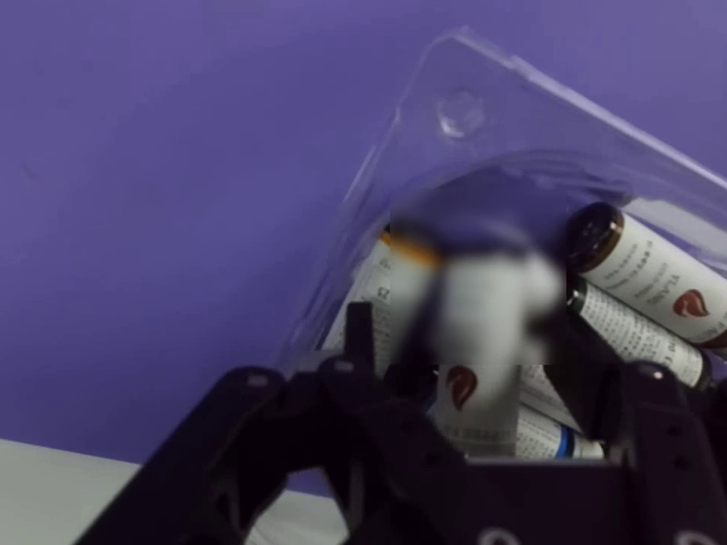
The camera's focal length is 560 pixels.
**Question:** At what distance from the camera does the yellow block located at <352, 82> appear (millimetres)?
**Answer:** yellow block not visible

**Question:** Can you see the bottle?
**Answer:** yep

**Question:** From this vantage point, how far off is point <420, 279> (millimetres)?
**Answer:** 174

